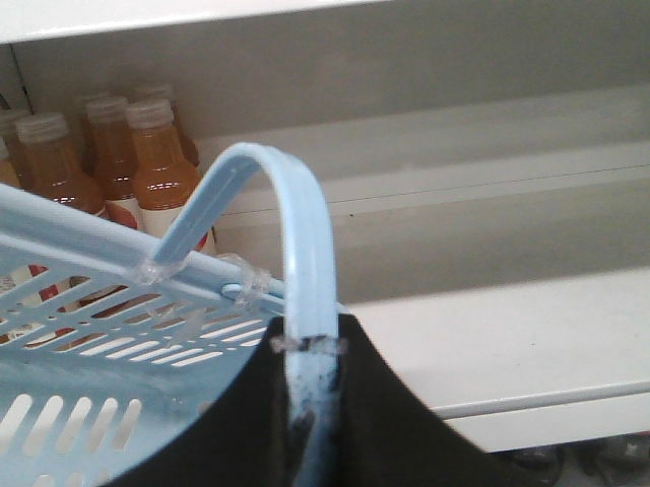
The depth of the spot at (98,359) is 27.8 centimeters.
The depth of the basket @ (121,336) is 24.5 centimeters.
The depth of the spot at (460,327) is 43.6 centimeters.
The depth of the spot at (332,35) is 56.8 centimeters.
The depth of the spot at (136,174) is 48.2 centimeters.
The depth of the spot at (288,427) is 7.8 centimeters.
